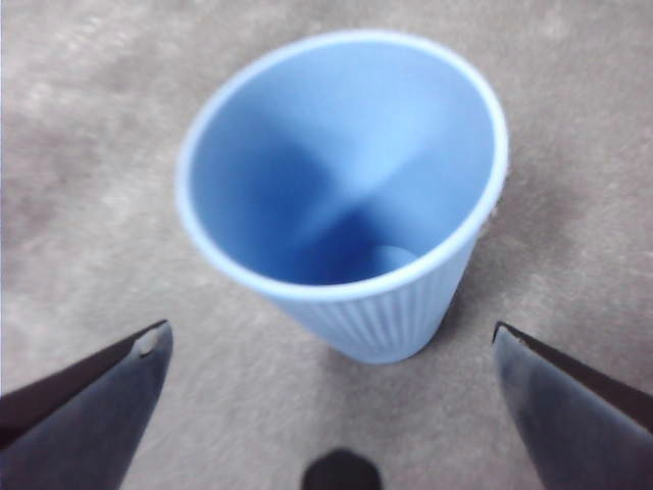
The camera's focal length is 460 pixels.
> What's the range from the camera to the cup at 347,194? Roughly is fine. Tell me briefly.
17 centimeters, roughly.
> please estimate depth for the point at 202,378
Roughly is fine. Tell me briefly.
Maybe 21 centimeters.
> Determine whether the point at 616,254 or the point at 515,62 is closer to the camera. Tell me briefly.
I'd say the point at 616,254.
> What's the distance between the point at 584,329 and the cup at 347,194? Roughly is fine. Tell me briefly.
That's roughly 11 centimeters.
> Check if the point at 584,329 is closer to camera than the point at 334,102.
No.
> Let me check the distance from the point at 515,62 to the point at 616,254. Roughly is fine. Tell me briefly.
I get 13 centimeters.
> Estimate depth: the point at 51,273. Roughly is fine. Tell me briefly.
It's 25 centimeters away.
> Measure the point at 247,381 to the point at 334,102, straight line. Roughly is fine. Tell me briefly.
Somewhere around 12 centimeters.
